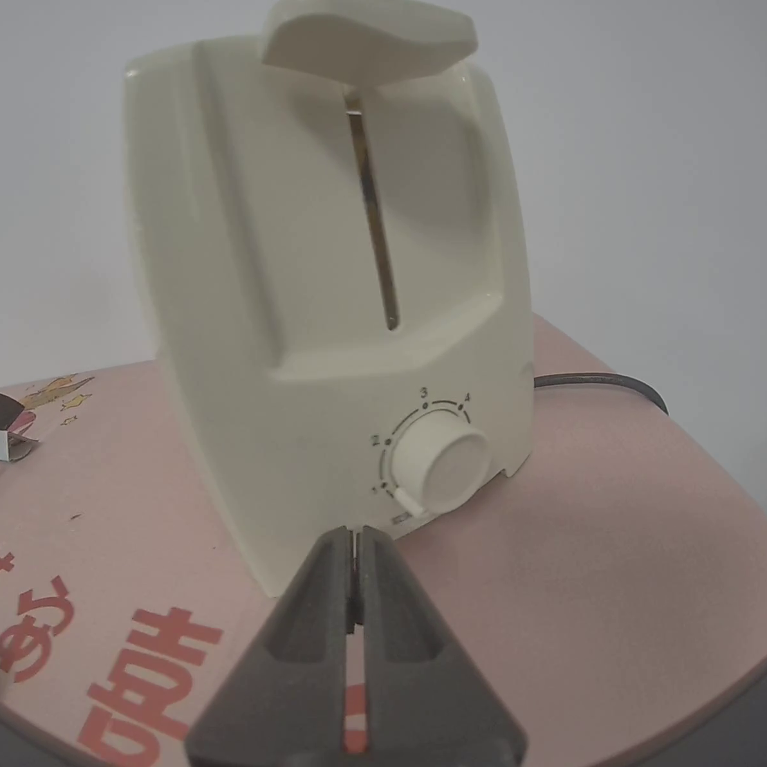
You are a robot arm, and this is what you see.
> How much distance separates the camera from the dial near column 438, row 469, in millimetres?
about 87 millimetres
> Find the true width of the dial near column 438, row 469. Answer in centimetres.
about 3.0 centimetres
